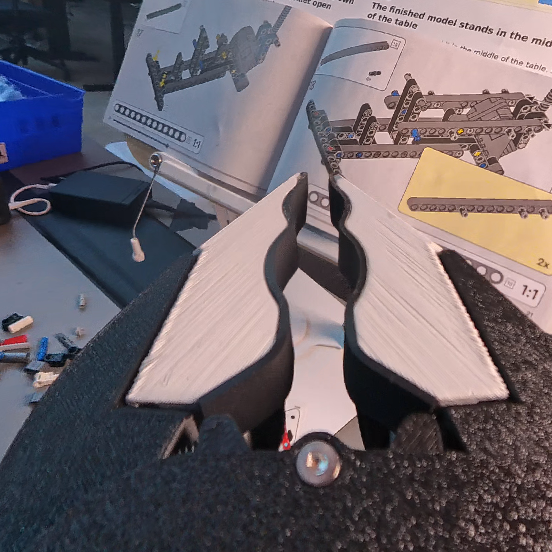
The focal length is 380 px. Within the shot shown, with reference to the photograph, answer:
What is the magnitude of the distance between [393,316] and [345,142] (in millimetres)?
164

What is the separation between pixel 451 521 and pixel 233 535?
2.6 cm

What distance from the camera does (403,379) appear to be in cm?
6.8

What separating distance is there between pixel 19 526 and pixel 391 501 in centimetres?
4.7

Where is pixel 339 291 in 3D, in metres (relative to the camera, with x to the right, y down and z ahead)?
(0.084, 0.015, 0.492)

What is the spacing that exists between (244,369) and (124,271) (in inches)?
15.93

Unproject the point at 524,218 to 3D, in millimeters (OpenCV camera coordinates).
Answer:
(133, -32, 188)

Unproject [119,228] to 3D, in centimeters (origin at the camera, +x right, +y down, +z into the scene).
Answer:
(-19.2, -6.7, 50.7)

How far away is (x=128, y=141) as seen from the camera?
1.103 ft

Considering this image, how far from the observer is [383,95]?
0.662ft

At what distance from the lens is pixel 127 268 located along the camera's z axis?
44.9 cm

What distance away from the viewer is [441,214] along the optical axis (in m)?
0.204

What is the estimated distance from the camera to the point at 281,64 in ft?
0.781

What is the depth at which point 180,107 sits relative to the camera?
0.289m

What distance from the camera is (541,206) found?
184 mm

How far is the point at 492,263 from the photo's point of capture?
0.650ft
